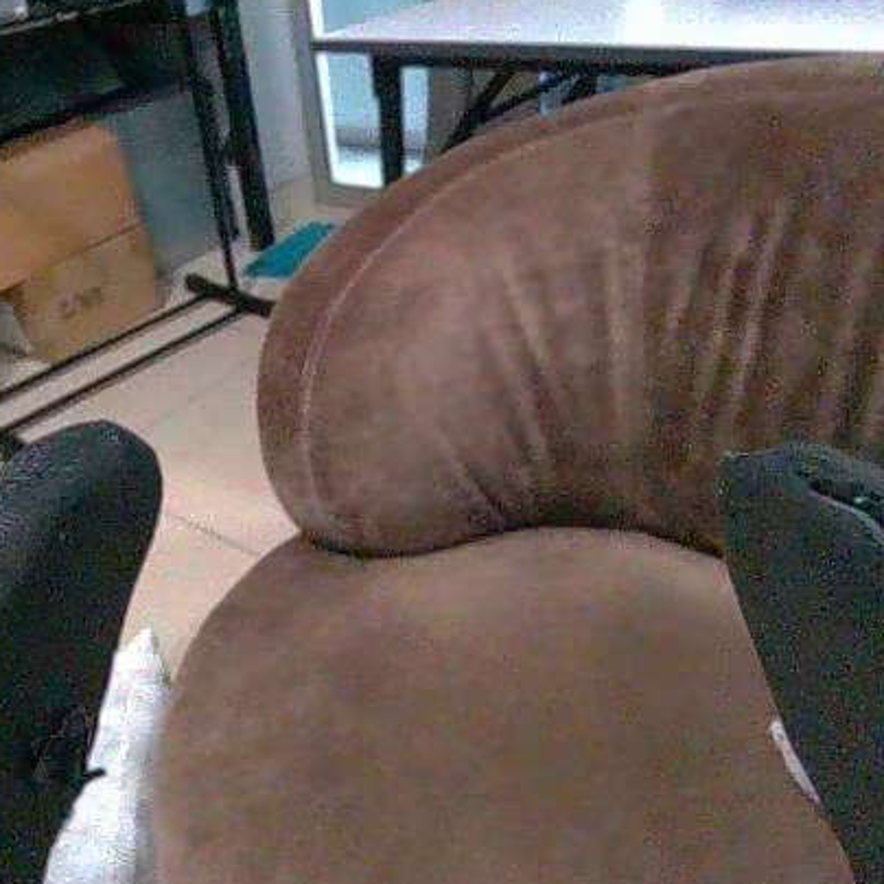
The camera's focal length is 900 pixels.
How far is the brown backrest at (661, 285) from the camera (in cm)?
73.6
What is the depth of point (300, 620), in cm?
69.3
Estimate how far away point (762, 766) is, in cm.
53.8
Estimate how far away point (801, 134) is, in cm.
64.1
